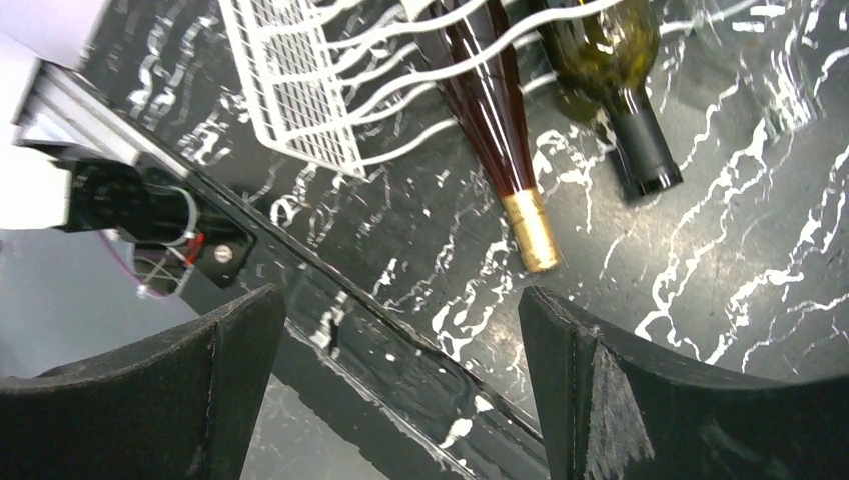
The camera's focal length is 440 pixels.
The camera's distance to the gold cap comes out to 33.0cm.
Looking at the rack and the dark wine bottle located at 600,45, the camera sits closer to the dark wine bottle.
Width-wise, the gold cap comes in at 2.6cm.
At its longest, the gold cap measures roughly 6.1cm.
